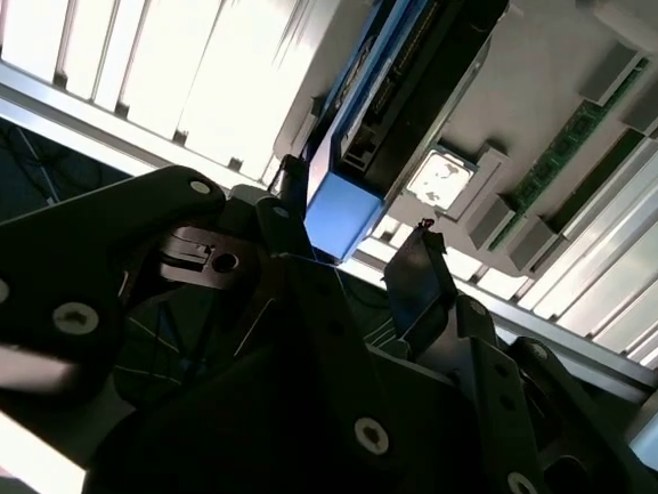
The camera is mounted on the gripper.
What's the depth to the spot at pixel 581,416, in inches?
3.9 in

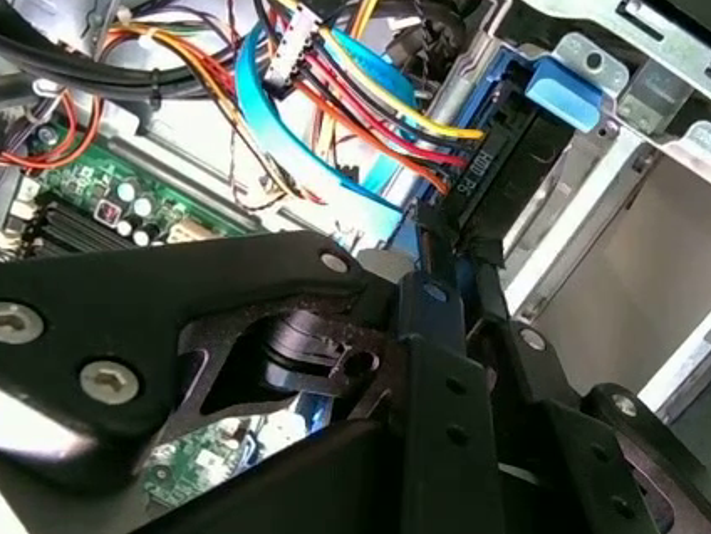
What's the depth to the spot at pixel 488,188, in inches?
6.4 in

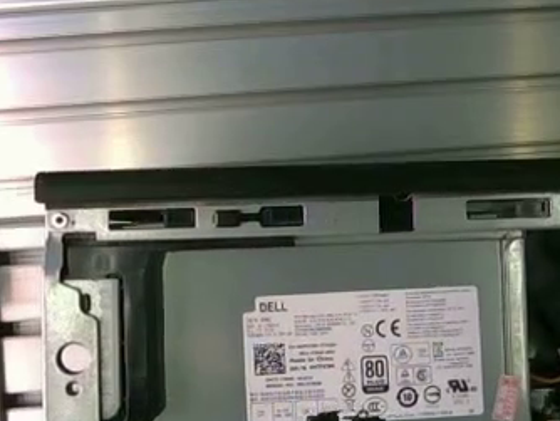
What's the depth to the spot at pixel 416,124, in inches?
14.8 in

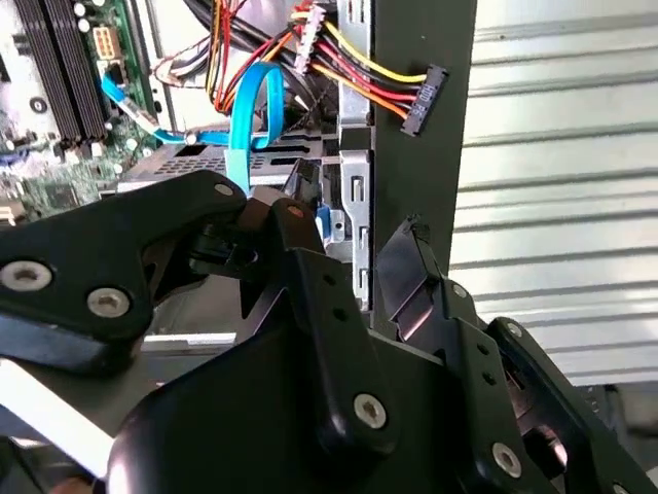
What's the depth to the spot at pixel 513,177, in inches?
13.9 in

